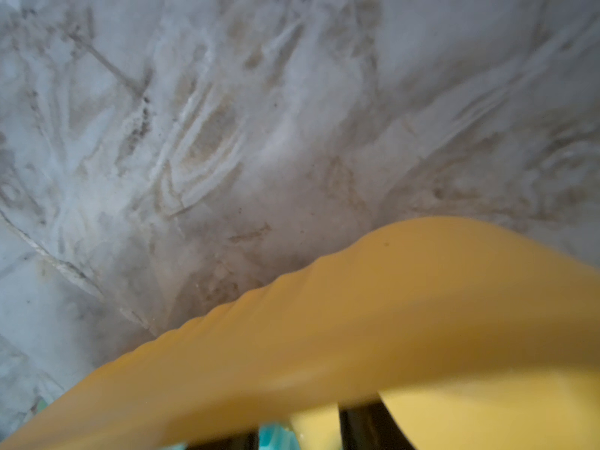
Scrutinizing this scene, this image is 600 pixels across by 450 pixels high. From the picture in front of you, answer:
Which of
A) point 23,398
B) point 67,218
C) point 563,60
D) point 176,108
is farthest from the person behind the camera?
point 23,398

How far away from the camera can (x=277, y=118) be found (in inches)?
3.29

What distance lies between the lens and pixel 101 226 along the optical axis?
0.114 meters

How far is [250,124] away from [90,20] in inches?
2.60

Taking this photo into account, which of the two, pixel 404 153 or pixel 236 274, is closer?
pixel 404 153

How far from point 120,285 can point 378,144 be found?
0.129 m

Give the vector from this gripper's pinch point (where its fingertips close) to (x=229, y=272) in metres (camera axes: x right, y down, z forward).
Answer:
(-0.030, -0.032, 0.010)

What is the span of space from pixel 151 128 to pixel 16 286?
128 mm

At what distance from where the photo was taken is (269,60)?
3.11 inches

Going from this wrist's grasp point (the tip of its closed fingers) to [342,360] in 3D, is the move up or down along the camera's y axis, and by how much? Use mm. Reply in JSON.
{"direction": "up", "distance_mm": 22}

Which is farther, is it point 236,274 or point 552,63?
point 236,274

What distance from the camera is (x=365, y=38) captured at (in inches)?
2.83

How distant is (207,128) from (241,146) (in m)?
0.014

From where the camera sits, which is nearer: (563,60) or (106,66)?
(563,60)

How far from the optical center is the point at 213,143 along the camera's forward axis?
0.091m

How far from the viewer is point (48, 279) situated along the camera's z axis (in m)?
0.132

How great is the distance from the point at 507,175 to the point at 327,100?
5.7cm

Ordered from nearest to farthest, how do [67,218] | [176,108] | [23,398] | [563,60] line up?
[563,60] → [176,108] → [67,218] → [23,398]

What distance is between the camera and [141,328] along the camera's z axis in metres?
0.127

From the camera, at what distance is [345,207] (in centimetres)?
8.7

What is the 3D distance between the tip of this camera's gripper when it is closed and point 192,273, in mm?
59

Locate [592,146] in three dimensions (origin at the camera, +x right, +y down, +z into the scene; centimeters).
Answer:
(7.9, -2.0, 6.7)

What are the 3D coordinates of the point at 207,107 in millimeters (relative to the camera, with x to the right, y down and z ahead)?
(-32, -38, 88)

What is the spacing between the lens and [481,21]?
6.5 cm

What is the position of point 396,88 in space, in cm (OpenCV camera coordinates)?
(2.8, -3.7, 7.4)

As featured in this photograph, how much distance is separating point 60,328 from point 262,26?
17.8 cm

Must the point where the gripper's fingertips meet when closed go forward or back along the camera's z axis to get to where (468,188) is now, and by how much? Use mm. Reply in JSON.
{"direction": "back", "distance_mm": 19}
